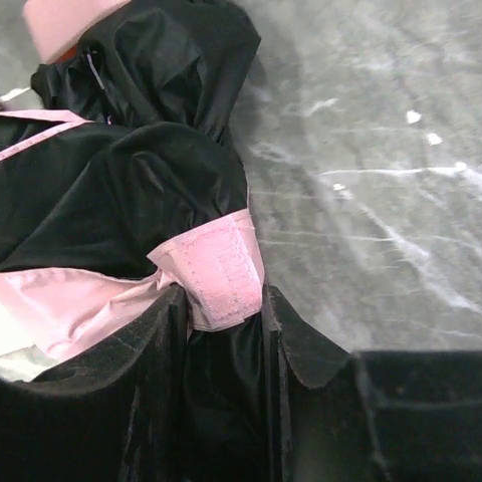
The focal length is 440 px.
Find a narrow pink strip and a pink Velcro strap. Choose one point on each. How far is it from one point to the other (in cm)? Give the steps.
Narrow pink strip: at (31, 141), depth ≈ 12.9 cm
Pink Velcro strap: at (209, 258), depth ≈ 12.6 cm
Difference in the image plane ≈ 6.4 cm
Depth difference = 12.9 − 12.6 = 0.3 cm
Total distance = √(difference in the image plane² + depth difference²) = √(6.4² + 0.3²) = 6.4 cm
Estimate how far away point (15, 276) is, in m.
0.137
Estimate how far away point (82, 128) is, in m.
0.130
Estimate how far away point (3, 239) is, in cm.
13.4
